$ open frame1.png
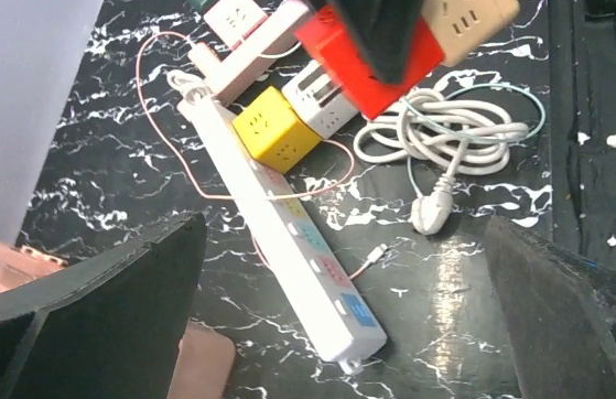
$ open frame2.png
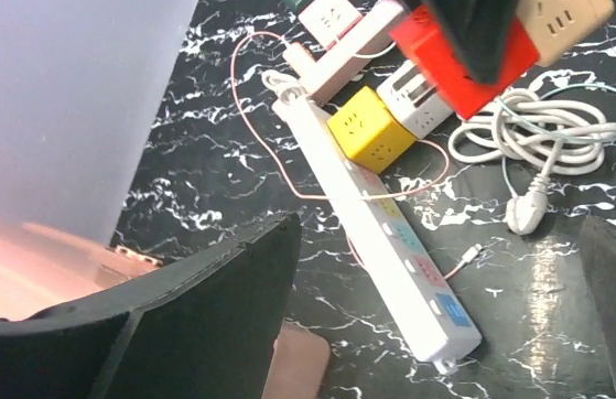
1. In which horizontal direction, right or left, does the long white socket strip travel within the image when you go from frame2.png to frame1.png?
left
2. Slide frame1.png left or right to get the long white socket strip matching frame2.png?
right
